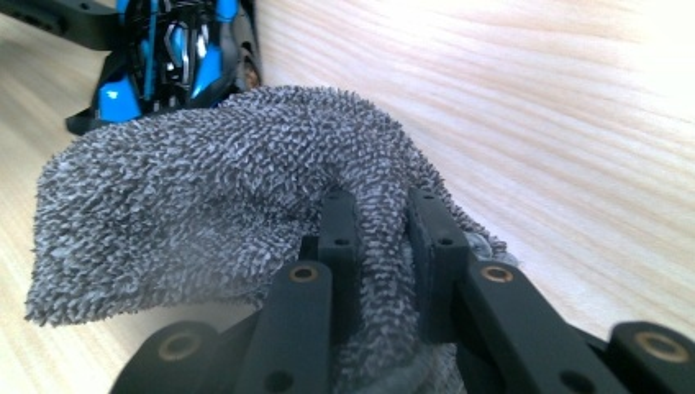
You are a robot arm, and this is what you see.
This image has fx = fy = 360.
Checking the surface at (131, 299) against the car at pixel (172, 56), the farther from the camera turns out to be the car at pixel (172, 56).
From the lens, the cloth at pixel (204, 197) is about 8.9 centimetres away.
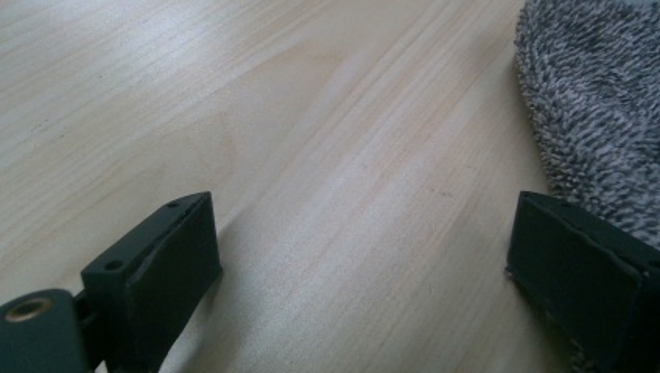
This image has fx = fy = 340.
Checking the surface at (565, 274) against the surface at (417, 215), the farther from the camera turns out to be the surface at (417, 215).
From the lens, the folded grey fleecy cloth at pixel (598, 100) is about 9.6 centimetres away.
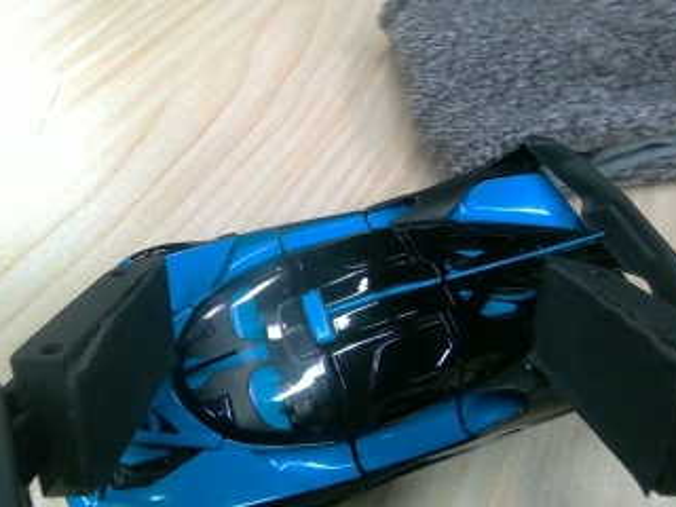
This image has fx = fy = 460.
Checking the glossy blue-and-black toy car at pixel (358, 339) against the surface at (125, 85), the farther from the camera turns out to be the surface at (125, 85).
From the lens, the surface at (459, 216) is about 12.0 centimetres away.
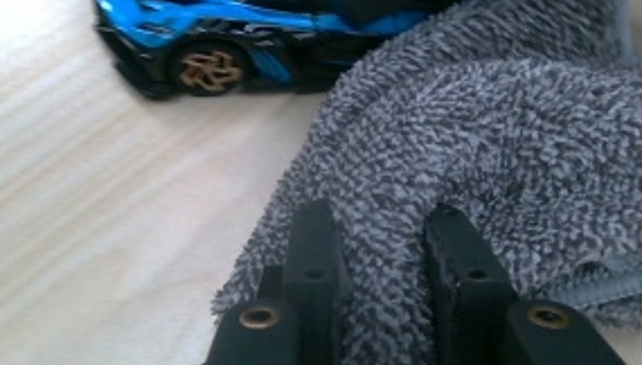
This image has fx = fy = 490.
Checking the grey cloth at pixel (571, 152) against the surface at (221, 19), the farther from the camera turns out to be the surface at (221, 19).
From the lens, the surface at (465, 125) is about 9.7 centimetres away.
